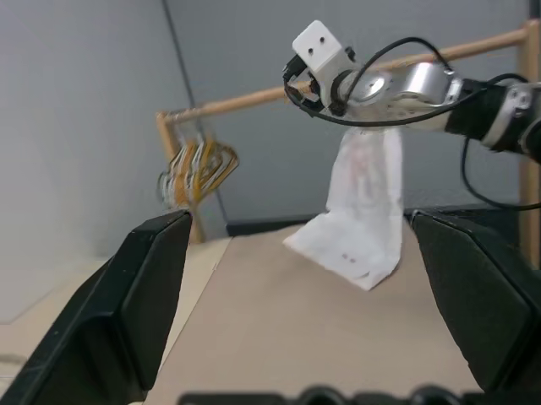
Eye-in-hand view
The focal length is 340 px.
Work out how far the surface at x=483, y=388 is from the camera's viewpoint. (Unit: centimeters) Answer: 7.3 centimeters
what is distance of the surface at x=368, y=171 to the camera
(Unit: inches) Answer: 25.6 inches
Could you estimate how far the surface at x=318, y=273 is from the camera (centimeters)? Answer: 55.8 centimeters
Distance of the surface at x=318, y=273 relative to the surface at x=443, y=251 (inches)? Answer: 19.0 inches
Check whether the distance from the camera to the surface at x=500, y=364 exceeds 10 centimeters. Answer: No
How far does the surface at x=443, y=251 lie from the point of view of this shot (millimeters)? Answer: 89 millimeters
